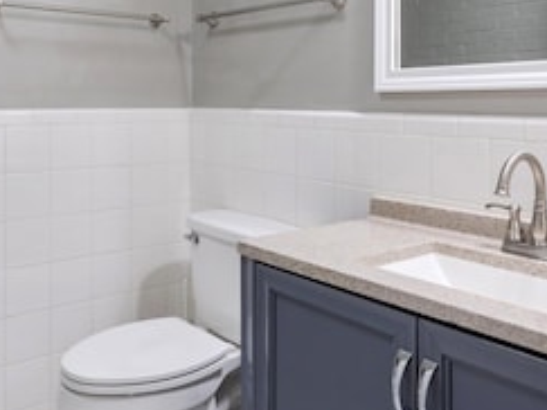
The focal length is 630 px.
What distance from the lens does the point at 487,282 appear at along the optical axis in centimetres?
145

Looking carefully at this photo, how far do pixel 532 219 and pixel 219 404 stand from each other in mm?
1074

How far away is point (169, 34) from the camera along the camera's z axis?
2.28m

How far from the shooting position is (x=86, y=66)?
81.1 inches

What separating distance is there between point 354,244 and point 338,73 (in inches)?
24.0

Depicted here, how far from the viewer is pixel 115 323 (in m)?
2.27

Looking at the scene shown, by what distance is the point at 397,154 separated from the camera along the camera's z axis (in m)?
1.73

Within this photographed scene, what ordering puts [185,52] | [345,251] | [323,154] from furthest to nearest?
[185,52] > [323,154] > [345,251]

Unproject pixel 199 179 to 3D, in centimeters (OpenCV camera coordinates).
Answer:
(-29, -11, 236)

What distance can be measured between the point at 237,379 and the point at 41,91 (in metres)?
1.10

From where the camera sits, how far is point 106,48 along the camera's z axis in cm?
210

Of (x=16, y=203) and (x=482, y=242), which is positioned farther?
(x=16, y=203)

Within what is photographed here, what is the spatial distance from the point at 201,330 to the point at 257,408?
0.57 m

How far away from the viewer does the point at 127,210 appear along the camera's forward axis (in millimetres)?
2227

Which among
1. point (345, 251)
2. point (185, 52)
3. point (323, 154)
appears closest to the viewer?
point (345, 251)

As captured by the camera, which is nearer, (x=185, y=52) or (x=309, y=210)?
(x=309, y=210)

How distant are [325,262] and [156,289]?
121 centimetres

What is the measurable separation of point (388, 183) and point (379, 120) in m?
0.17

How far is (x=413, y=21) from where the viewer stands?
1.67 metres

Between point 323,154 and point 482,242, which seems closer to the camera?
point 482,242

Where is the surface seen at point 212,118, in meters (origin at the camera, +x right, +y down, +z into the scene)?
(-0.23, -0.32, 2.27)

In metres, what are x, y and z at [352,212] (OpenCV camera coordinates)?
(0.21, 0.01, 1.86)

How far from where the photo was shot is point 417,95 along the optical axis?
169 centimetres
